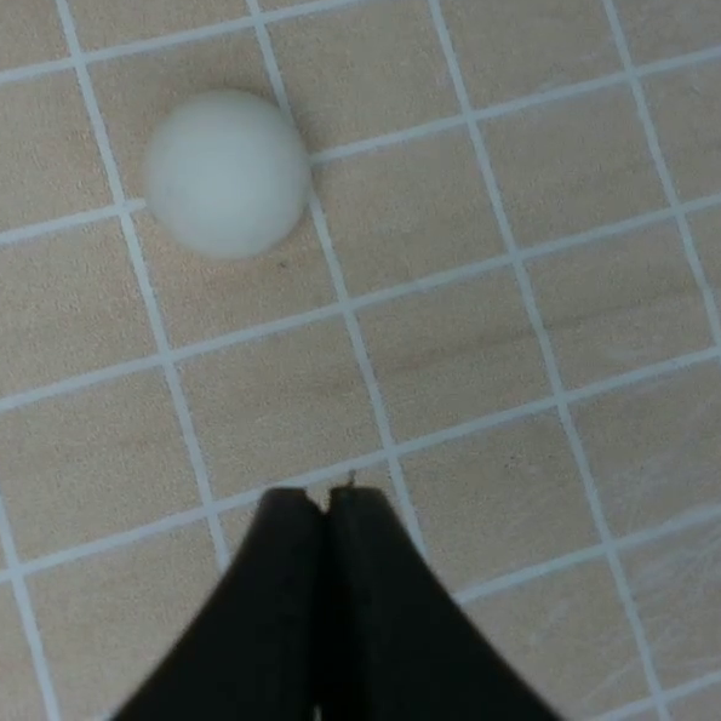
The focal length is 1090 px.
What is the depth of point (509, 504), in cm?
28.0
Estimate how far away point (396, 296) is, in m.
0.284
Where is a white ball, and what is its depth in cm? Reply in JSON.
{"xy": [227, 173], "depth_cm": 24.7}
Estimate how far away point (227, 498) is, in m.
0.269
